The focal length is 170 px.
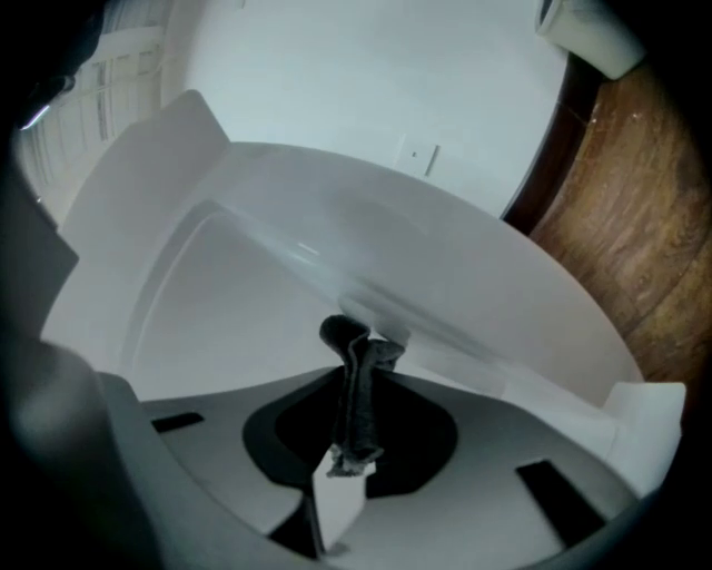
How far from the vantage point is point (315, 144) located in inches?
17.32

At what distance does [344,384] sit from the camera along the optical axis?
94 millimetres

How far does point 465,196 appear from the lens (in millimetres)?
390

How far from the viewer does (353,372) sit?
3.76 inches

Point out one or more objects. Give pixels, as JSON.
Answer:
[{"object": "cabinet", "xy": [239, 279]}]

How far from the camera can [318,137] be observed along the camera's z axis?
1.385ft
